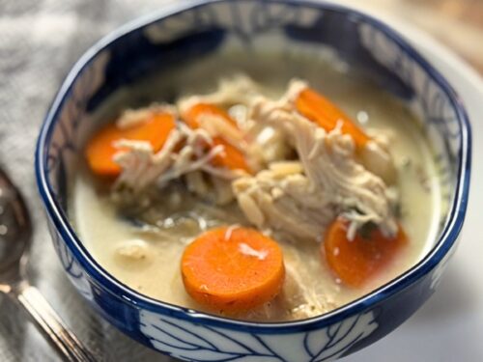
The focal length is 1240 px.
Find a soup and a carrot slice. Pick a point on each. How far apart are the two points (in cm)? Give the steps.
Soup: pixel (258, 188), depth ~ 37.3 cm
Carrot slice: pixel (233, 268), depth ~ 35.3 cm
Gap across the image ~ 2.4 cm
Depth gap = 37.3 - 35.3 = 2.0 cm
Distance = sqrt(gap across the image**2 + depth gap**2) = sqrt(2.4**2 + 2.0**2) = 3.1 cm
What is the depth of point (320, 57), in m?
0.445
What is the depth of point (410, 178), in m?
0.399
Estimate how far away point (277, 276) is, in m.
0.351
